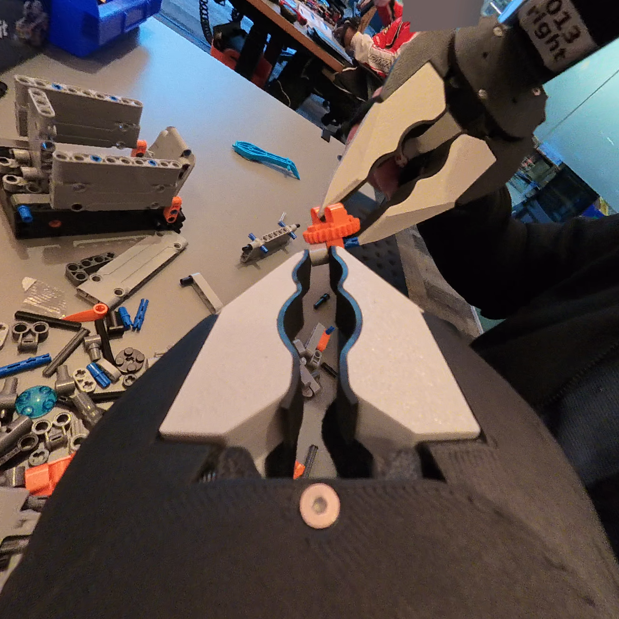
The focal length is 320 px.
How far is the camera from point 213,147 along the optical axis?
14.93 inches

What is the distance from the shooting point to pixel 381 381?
7.5cm

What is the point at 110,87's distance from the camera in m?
0.34

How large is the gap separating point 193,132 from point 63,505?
0.41 metres

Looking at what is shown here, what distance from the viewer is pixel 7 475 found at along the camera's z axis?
153 mm

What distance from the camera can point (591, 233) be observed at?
325 millimetres

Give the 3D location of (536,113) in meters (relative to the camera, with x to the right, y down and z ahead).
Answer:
(0.133, -0.116, 0.173)

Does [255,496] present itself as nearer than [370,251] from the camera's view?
Yes

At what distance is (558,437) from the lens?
252 mm

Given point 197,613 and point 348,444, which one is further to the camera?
point 348,444

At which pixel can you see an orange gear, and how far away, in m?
(330, 227), 0.146 m

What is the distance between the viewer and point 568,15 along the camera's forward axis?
0.14 meters

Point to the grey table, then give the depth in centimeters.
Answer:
[209, 102], 43.2 centimeters

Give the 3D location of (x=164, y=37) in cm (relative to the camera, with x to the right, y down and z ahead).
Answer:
(-22.3, -42.5, 46.9)

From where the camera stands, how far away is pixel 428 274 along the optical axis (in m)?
2.16

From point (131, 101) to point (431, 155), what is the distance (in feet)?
0.72

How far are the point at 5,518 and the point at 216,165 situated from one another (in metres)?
0.34

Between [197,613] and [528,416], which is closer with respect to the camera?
[197,613]

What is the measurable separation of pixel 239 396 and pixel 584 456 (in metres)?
0.29
